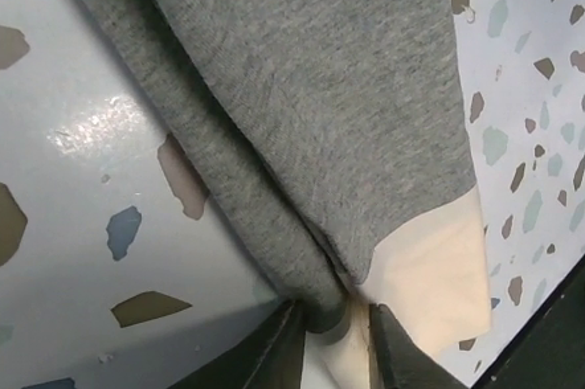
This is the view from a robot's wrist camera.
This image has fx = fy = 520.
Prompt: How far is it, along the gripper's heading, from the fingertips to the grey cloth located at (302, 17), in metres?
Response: The grey cloth located at (302, 17) is 0.030m ahead.

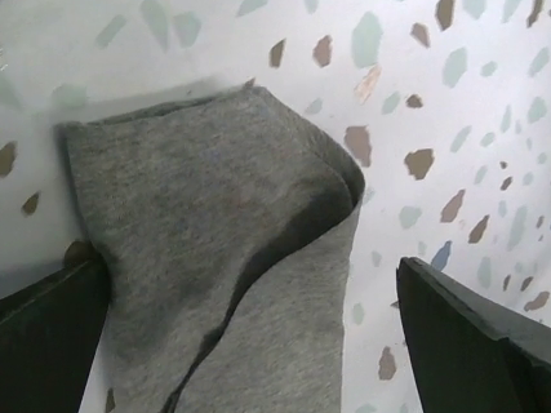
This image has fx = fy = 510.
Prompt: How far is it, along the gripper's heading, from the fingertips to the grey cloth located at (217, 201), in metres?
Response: The grey cloth located at (217, 201) is 0.023m ahead.

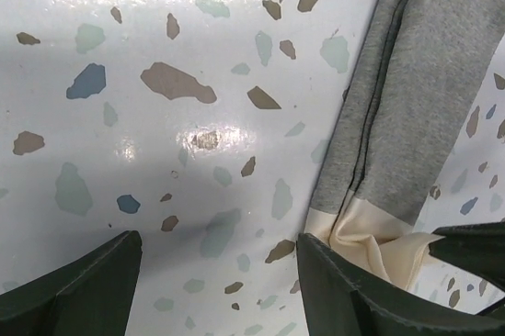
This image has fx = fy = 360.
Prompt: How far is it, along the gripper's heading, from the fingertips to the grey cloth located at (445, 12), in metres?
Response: The grey cloth located at (445, 12) is 0.110m ahead.

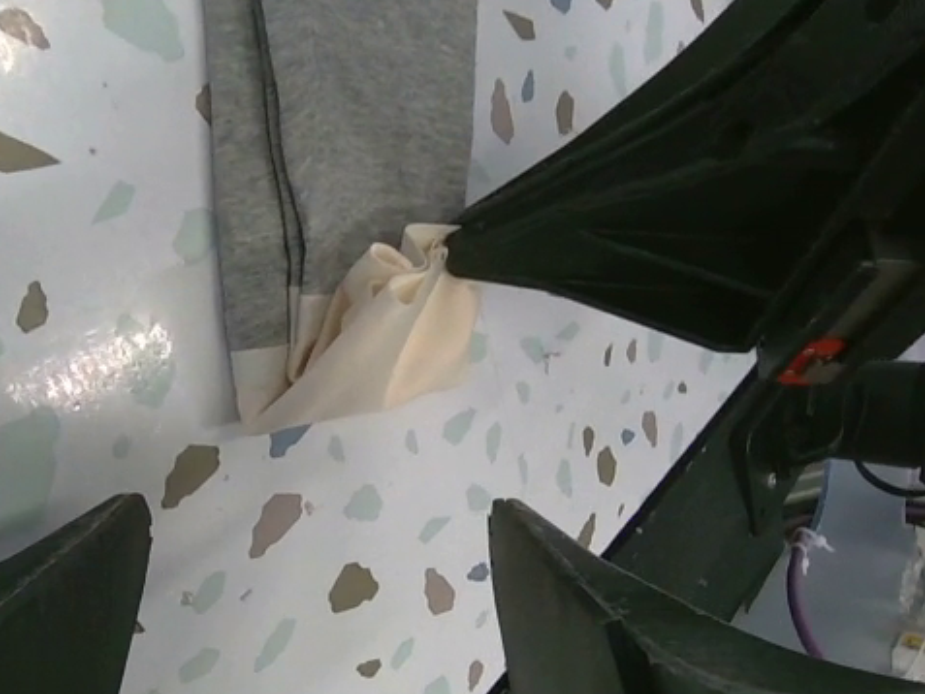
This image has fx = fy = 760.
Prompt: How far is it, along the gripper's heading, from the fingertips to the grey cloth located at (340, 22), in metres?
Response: The grey cloth located at (340, 22) is 0.113m ahead.

